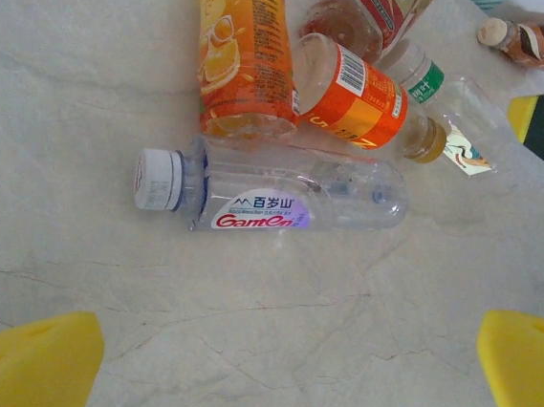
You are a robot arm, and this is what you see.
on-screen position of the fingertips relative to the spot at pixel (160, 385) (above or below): Above
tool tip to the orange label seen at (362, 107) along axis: 19.0cm
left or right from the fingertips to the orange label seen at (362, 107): Right
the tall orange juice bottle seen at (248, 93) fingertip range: 14.3cm
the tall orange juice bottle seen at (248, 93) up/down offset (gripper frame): Up 3.0cm
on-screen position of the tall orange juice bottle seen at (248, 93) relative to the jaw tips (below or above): Above
